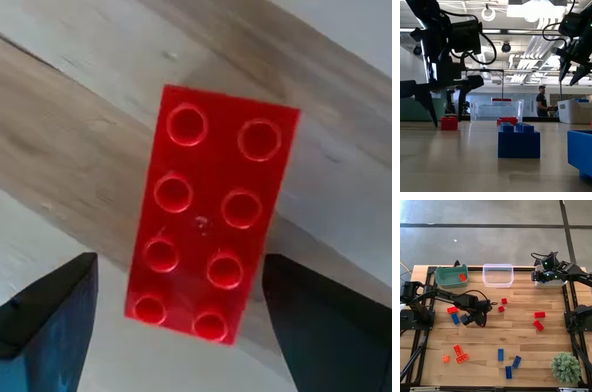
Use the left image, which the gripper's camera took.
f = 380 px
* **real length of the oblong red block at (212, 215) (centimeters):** 6.2
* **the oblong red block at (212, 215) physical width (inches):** 1.2
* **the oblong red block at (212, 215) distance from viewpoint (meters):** 0.092
